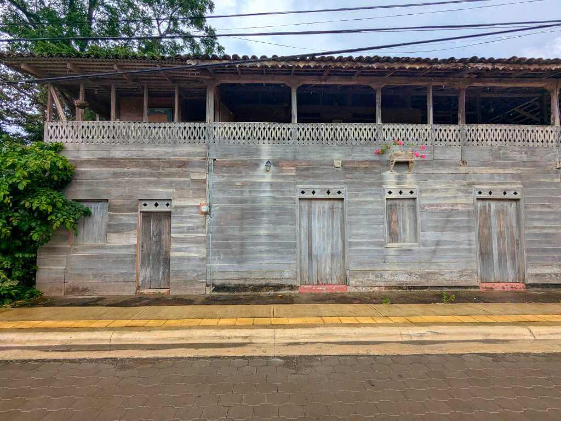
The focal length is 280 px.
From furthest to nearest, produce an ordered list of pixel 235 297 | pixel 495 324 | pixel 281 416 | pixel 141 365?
pixel 235 297 > pixel 495 324 > pixel 141 365 > pixel 281 416

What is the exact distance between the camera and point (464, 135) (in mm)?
7730

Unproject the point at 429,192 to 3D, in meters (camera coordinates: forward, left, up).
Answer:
(7.59, -4.10, 0.50)

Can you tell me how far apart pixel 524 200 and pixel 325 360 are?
297 inches

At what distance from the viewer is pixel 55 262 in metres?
6.96

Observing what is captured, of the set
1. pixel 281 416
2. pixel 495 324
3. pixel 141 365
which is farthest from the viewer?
pixel 495 324

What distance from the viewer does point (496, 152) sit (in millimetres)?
7719

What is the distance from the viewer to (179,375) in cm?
353

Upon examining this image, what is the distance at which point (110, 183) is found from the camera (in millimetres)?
7238

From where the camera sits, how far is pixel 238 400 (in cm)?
294

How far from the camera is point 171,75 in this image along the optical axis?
24.8ft

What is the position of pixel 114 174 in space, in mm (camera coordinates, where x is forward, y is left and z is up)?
(7258, 4363, 942)

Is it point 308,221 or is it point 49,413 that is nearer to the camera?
point 49,413

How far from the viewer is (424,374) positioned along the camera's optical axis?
11.5 ft

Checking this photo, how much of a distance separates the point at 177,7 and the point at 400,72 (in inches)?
480

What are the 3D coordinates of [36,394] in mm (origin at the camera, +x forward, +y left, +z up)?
(3113, 2747, -2069)

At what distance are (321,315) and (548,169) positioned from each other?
25.5 feet

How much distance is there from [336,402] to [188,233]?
5.41 m

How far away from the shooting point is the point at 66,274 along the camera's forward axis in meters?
6.95

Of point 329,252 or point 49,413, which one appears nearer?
point 49,413

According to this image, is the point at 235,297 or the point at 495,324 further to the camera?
the point at 235,297

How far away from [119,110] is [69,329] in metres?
7.64

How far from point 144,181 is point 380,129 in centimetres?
655
